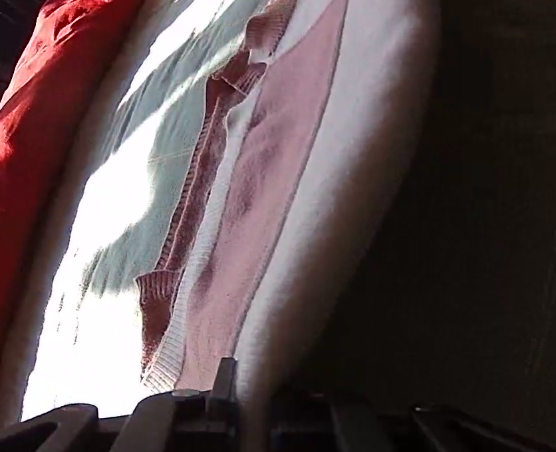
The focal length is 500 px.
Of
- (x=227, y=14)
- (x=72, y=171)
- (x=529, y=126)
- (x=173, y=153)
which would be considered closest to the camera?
(x=529, y=126)

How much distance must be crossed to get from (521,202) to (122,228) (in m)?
0.40

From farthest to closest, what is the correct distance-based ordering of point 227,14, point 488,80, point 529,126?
point 227,14
point 488,80
point 529,126

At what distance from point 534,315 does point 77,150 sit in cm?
76.0

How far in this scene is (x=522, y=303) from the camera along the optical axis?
182mm

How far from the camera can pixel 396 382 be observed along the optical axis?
8.08 inches

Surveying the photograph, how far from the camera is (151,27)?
0.79m

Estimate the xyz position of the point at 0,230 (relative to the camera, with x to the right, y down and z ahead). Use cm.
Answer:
(-45.1, 0.3, 71.9)

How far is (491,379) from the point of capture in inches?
6.98

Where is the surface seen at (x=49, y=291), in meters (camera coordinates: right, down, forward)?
(-0.310, 0.087, 0.619)

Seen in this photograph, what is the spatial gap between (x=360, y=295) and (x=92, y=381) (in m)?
0.30

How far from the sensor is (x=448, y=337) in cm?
19.8

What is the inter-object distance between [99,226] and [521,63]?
48.2cm

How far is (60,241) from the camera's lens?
66.1cm

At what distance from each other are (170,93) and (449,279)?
43.4cm

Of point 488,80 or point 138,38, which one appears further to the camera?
point 138,38

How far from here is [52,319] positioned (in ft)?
1.88

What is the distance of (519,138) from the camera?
0.21 metres

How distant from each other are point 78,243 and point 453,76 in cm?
50.1

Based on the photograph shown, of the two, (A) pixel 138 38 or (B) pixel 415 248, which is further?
(A) pixel 138 38

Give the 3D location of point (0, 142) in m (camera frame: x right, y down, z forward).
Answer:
(-0.491, -0.156, 0.778)

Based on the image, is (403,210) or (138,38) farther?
(138,38)

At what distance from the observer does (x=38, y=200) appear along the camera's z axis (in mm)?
759
